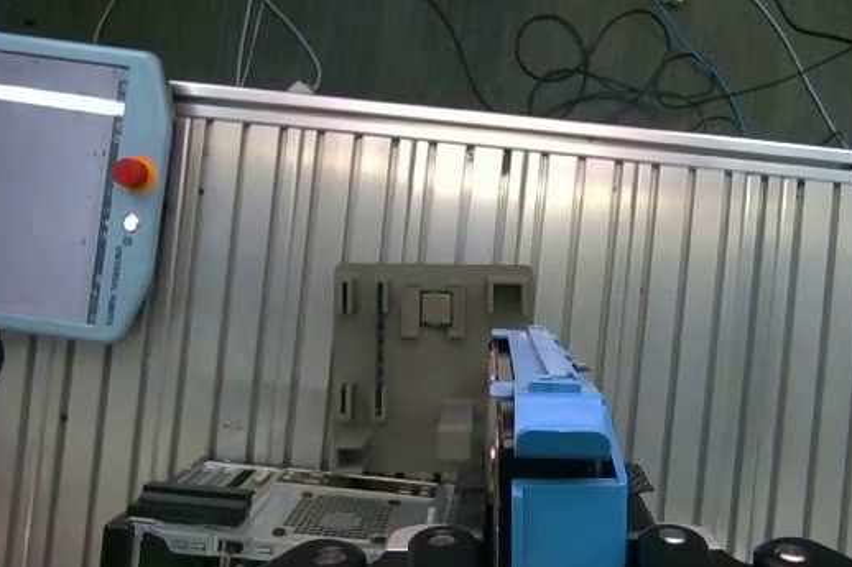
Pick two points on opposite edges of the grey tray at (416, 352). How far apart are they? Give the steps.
Real span ≈ 22.4 cm
Edges: (420, 477), (436, 264)
Span in the image = √((436 - 420)² + (477 - 264)²) = 214 px
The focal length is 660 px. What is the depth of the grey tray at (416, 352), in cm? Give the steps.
Depth = focal length · real span / span in the image = 660 · 22.4 / 214 = 69.1 cm
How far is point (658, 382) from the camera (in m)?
0.695
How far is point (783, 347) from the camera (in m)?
0.699
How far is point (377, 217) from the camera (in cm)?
69.4
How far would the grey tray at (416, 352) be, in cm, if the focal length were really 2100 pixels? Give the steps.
Depth = focal length · real span / span in the image = 2100 · 22.4 / 214 = 219.8 cm
